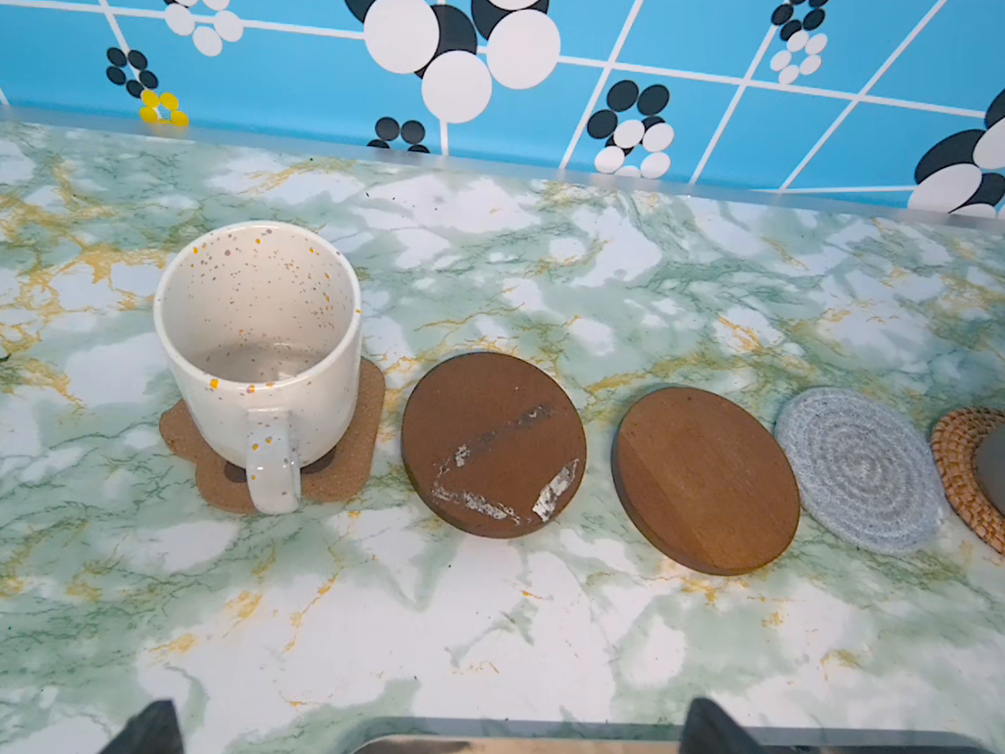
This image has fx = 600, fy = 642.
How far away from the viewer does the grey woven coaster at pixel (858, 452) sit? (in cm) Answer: About 38 centimetres from the camera.
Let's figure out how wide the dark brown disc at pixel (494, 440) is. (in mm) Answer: Just about 108 millimetres.
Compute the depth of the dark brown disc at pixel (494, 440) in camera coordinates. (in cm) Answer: The camera is 35 centimetres from the dark brown disc at pixel (494, 440).
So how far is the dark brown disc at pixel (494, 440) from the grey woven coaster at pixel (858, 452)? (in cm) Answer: That's roughly 23 centimetres.
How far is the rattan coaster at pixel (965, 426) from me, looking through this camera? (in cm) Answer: About 40 centimetres.
